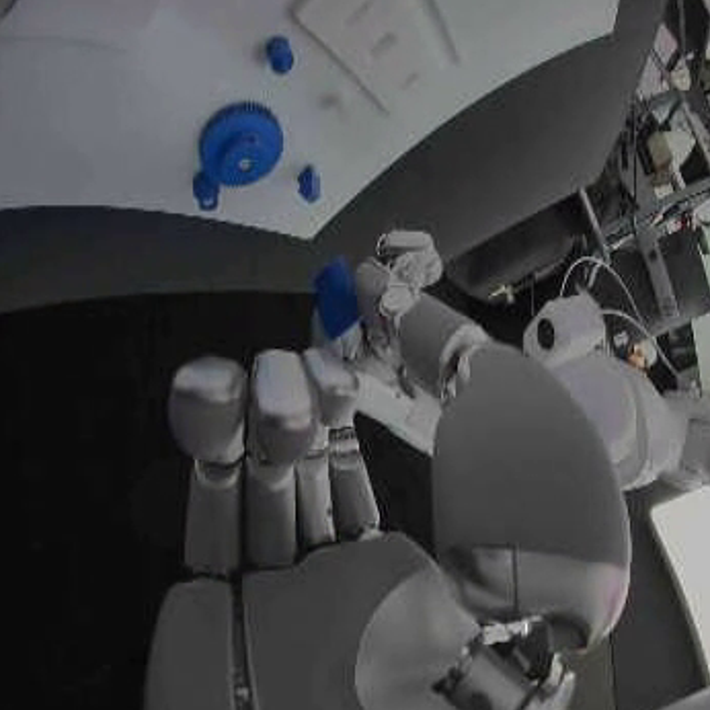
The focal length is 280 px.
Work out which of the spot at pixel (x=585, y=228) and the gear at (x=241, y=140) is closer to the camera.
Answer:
The gear at (x=241, y=140)
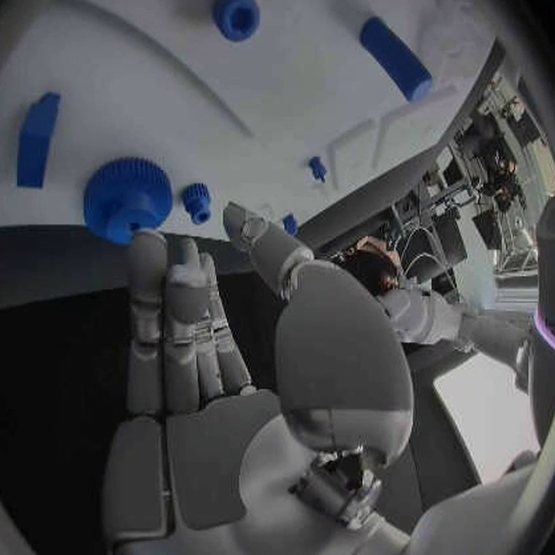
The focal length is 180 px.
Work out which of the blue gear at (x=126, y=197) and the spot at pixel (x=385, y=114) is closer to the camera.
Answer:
The blue gear at (x=126, y=197)
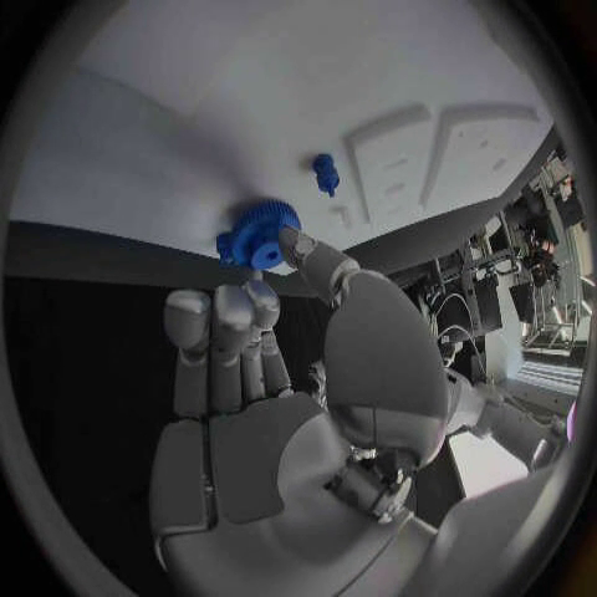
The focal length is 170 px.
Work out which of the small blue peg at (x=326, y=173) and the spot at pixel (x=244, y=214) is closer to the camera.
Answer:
The small blue peg at (x=326, y=173)
